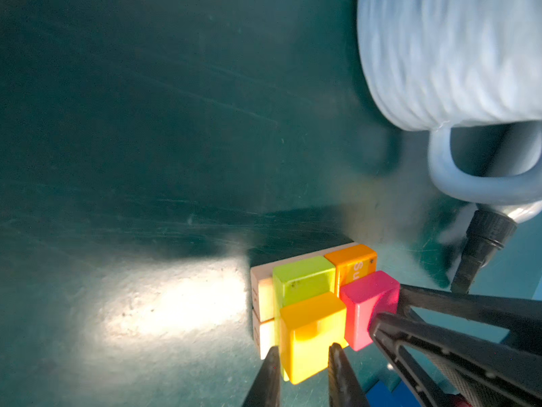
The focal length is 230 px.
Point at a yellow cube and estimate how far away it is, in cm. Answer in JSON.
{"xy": [313, 320], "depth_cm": 10.3}
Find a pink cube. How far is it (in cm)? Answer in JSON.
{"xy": [370, 295], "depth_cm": 12.0}
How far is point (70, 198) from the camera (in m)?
0.082
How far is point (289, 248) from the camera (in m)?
0.134
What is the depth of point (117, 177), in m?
0.086
